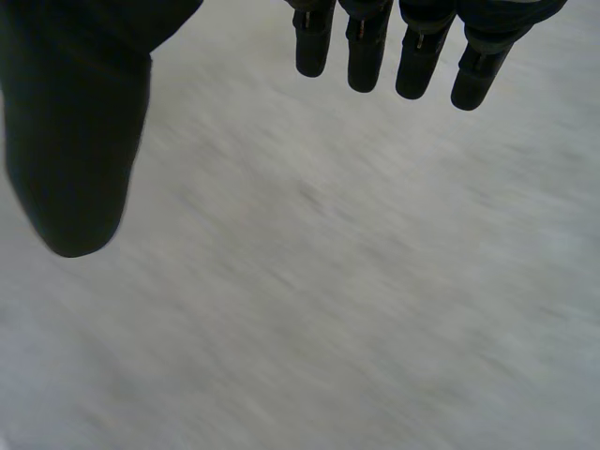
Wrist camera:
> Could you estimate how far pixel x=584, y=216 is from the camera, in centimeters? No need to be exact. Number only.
72
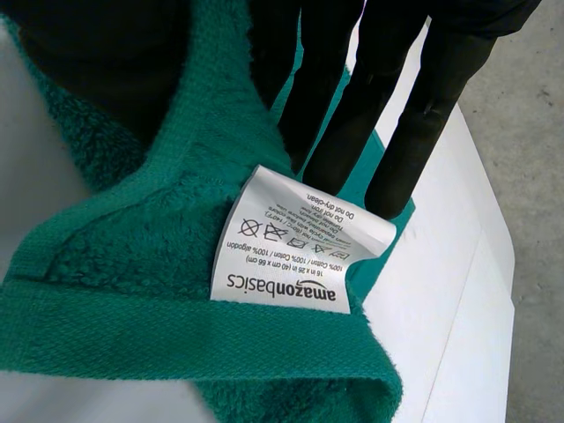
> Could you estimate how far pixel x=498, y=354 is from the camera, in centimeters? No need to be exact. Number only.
36
